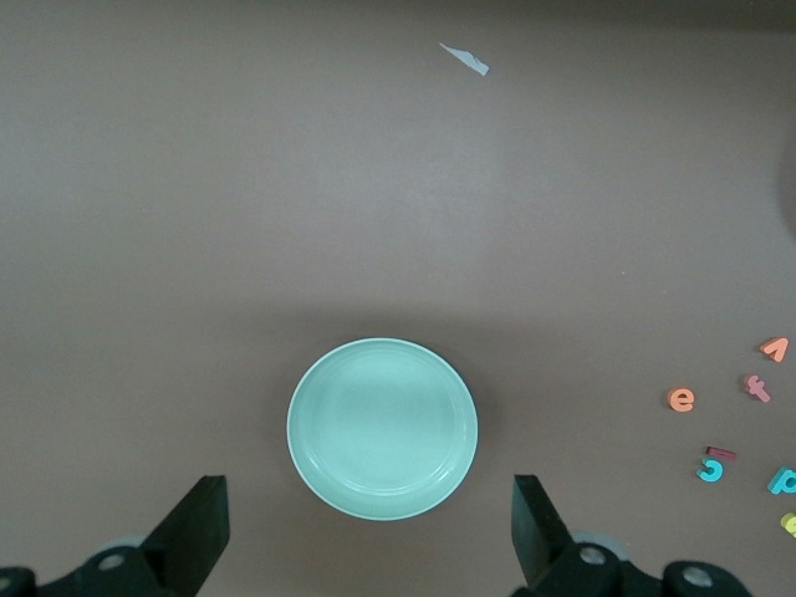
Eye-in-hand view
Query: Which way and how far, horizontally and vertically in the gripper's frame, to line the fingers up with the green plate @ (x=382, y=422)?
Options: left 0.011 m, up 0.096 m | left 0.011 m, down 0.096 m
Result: left 0.011 m, down 0.096 m
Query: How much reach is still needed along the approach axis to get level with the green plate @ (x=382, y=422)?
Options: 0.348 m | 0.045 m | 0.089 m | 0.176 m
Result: 0.348 m
